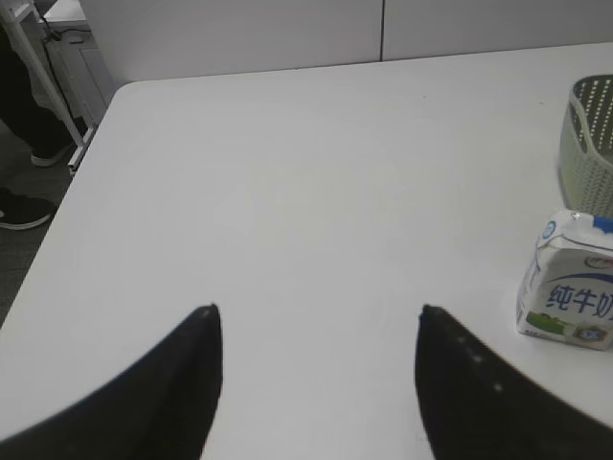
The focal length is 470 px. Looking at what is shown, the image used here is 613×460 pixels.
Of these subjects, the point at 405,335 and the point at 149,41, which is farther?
the point at 149,41

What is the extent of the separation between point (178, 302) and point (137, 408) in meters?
0.34

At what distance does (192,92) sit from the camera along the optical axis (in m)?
0.65

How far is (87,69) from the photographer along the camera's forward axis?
37.87 inches

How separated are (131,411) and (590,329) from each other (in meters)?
0.36

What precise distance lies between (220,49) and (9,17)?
3.206 feet

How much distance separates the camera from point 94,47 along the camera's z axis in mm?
908

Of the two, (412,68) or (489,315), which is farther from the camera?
(412,68)

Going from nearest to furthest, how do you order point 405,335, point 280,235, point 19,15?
1. point 405,335
2. point 280,235
3. point 19,15

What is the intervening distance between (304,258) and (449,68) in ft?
1.23

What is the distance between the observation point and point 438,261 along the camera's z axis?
0.42 m

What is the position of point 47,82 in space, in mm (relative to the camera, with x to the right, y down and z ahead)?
(-749, -380, 1374)

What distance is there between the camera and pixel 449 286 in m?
0.40

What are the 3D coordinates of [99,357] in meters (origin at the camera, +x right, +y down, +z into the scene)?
(-0.163, 0.113, 0.373)

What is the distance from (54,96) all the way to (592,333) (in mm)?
1459

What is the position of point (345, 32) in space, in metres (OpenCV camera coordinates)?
(0.053, -0.248, 0.644)

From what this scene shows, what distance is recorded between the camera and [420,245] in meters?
0.43

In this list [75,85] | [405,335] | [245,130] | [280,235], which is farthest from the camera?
[75,85]

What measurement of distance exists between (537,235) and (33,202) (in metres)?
1.53

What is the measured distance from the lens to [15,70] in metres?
1.45

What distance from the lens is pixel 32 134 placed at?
5.309 feet

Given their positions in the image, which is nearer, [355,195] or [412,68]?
[355,195]

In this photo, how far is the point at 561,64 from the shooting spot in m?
0.63
